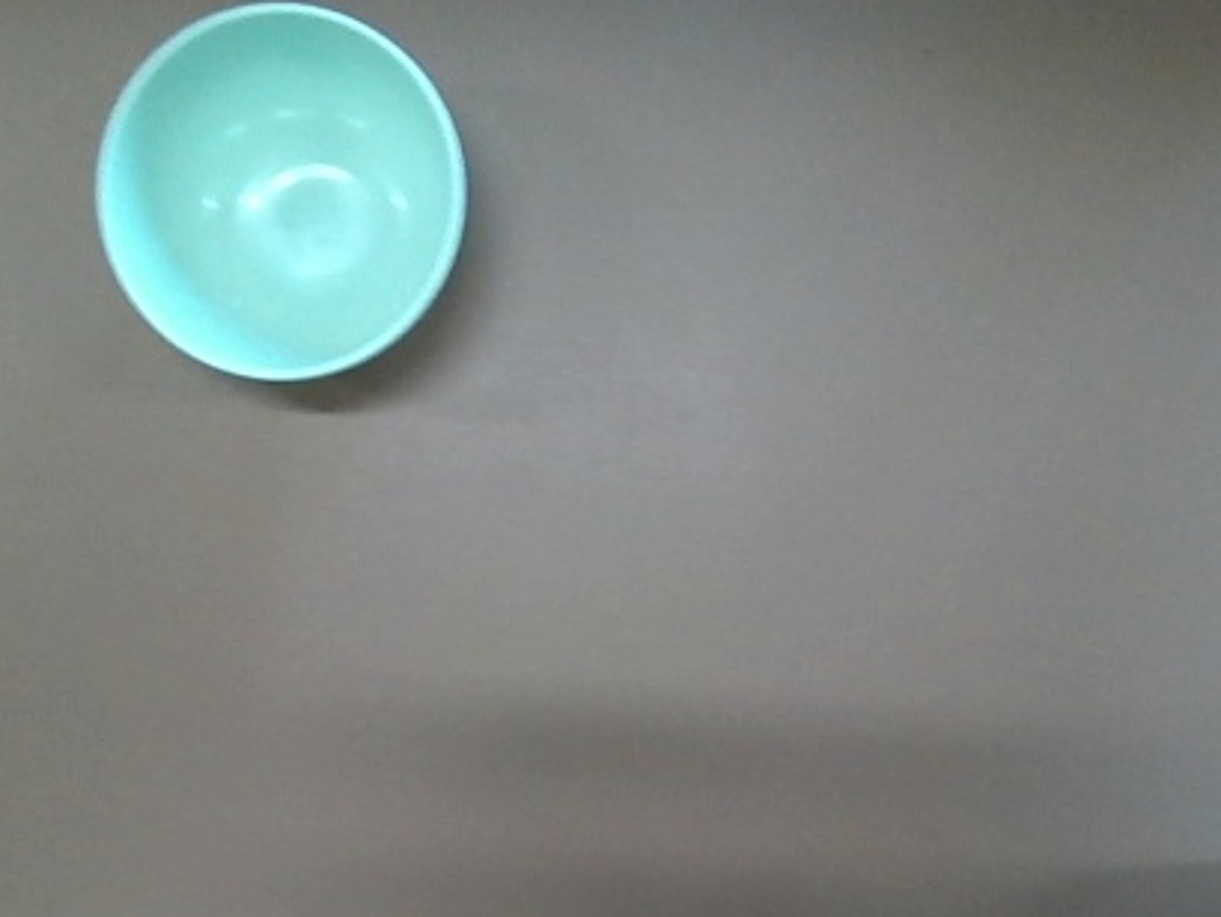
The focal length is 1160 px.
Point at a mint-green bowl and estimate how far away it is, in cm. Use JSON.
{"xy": [281, 159], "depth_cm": 45.6}
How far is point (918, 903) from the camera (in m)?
0.486
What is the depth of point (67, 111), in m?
0.476
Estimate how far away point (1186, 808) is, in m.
0.476
